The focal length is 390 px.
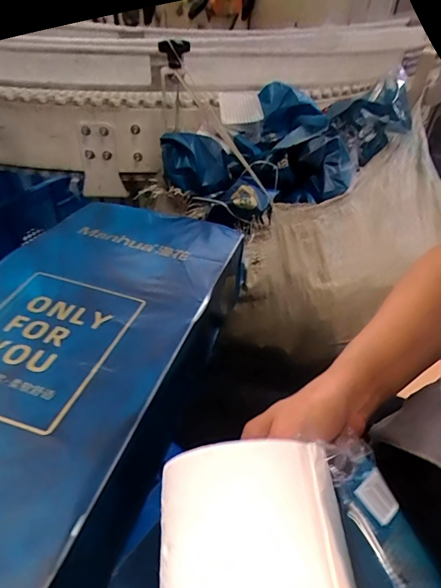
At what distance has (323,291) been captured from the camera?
615 mm

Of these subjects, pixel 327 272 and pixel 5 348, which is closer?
pixel 5 348

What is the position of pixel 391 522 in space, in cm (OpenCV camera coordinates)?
(9.0, 12.0, 20.5)

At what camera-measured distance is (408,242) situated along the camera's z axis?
0.653m

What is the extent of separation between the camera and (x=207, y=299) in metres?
0.390

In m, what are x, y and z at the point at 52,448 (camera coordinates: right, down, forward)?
(-0.111, 0.102, 0.260)

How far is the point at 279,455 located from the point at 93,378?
0.512 feet

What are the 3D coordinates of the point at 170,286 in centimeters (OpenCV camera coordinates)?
(-5.1, -0.8, 40.0)

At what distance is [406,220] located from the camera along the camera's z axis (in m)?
0.667

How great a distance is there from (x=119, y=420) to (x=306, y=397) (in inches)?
5.44

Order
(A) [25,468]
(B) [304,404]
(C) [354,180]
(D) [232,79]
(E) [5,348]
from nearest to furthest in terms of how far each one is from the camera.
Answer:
(A) [25,468] < (B) [304,404] < (E) [5,348] < (D) [232,79] < (C) [354,180]

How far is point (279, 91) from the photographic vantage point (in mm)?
606

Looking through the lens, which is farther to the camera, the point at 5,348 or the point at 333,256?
the point at 333,256

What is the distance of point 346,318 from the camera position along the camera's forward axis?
2.054 feet

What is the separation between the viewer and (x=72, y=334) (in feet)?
1.116

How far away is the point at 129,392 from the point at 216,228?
263 millimetres

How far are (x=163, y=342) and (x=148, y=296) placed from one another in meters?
0.062

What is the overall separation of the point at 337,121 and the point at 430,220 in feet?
0.779

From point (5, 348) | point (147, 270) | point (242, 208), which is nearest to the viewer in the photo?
point (5, 348)

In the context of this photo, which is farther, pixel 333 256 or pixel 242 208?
pixel 333 256

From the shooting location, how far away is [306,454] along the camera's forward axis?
0.236 meters

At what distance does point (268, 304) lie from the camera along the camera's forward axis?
61.0cm
